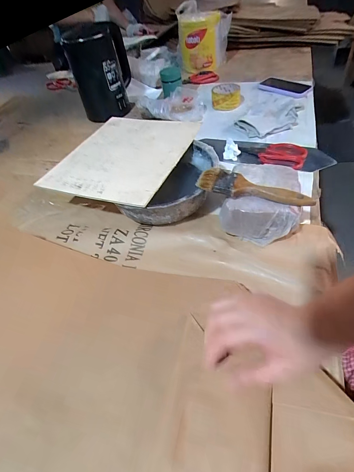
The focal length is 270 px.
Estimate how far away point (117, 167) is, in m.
0.535
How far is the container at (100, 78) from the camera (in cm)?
83.3
